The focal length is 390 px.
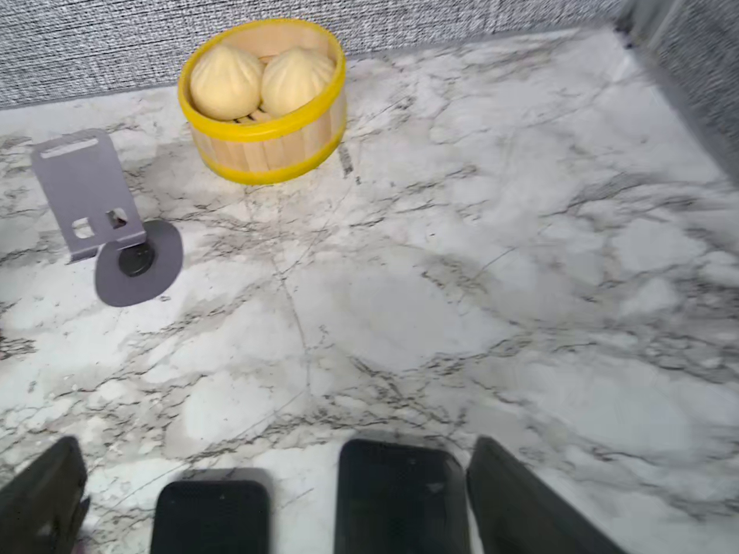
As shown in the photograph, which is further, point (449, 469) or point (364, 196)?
point (364, 196)

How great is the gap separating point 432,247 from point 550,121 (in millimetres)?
178

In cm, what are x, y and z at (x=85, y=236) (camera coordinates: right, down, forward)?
(-22.6, -2.9, 27.2)

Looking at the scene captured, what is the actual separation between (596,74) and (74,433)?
56.0 cm

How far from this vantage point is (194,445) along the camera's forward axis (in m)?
0.258

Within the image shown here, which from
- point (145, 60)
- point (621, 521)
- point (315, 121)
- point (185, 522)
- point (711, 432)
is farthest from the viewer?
point (145, 60)

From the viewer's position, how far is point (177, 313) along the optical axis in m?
0.302

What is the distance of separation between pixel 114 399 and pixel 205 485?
9.7cm

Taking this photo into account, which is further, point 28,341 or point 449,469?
point 28,341

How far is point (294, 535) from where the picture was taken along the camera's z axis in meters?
0.241

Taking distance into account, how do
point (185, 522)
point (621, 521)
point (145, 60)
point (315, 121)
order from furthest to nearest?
point (145, 60), point (315, 121), point (621, 521), point (185, 522)

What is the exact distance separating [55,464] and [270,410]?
203 millimetres

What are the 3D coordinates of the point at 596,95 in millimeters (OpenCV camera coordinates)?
(211, -166, 426)

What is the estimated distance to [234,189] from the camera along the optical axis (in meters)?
0.366

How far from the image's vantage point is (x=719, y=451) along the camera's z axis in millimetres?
278

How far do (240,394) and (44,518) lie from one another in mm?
209

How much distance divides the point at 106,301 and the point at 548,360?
0.341m

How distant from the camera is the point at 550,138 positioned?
1.304 feet

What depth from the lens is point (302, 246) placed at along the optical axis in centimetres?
33.6

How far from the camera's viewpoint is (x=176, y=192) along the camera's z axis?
14.35 inches

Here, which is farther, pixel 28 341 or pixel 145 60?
pixel 145 60

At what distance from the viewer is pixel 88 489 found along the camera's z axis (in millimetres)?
240

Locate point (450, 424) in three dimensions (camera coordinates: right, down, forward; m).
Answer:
(0.047, 0.086, 0.276)
